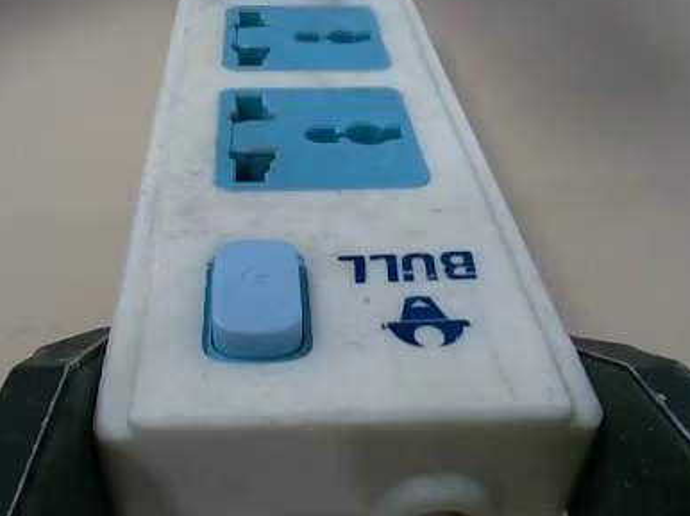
[INFO] the surface at (404,431) z distance from camera: 0.07 m.
[INFO] nearer of the surface at (515,266) and the surface at (674,450): The surface at (674,450).
[INFO] larger camera distance the surface at (115,420) or the surface at (168,97): The surface at (168,97).
[INFO] distance camera to the surface at (365,186): 0.11 m.
